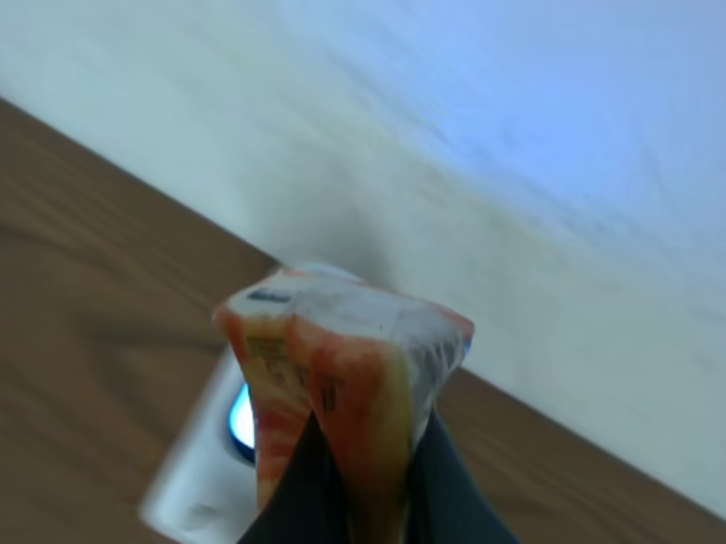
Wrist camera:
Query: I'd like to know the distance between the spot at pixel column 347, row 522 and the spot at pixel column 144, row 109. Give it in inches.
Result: Approx. 10.9 in.
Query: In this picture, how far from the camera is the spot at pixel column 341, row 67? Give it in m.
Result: Approx. 0.230 m.
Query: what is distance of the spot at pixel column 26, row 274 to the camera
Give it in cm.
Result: Approx. 26.0 cm.
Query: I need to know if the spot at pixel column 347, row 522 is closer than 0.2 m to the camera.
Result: Yes.
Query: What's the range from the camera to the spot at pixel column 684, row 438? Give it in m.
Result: Approx. 0.334 m.
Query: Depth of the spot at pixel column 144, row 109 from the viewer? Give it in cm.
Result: Approx. 28.3 cm.
